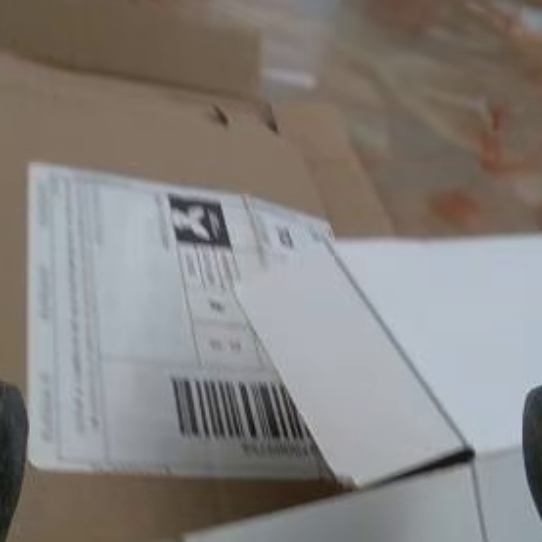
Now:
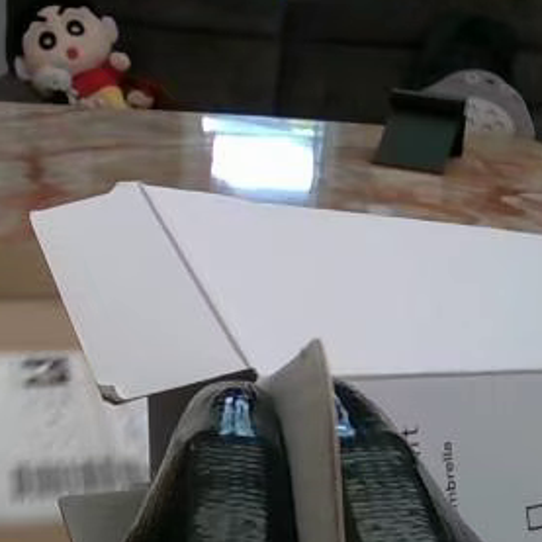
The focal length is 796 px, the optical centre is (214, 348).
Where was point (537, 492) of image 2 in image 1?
out of view
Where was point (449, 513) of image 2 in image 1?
on the gripper
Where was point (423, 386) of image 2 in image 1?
out of view
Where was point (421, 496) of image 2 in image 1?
on the gripper
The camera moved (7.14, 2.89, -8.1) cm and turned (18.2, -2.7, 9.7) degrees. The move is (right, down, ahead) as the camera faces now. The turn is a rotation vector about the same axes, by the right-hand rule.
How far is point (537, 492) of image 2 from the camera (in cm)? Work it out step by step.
In image 1: out of view, so can't triangulate
Depth by eye ≈ 14.3 cm
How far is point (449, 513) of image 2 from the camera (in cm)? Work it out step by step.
In image 1: it moves with the camera, so can't triangulate
Depth by eye ≈ 6.9 cm
